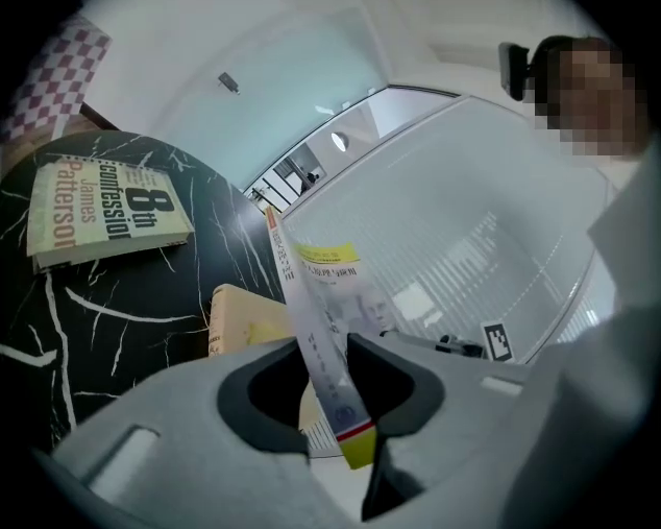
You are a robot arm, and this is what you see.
Question: What's the depth to the point at (202, 229)?
1. 39 cm
2. 62 cm
3. 25 cm
Answer: 3

Question: Check whether the point at (430, 213) lies at a greater depth than the point at (332, 115).
1. Yes
2. No
Answer: 2

Question: depth from camera for the point at (431, 199)
1. 59 cm
2. 146 cm
3. 38 cm
4. 93 cm
Answer: 1

Question: Depth estimate for the point at (259, 271), please.
1. 35 cm
2. 20 cm
Answer: 1

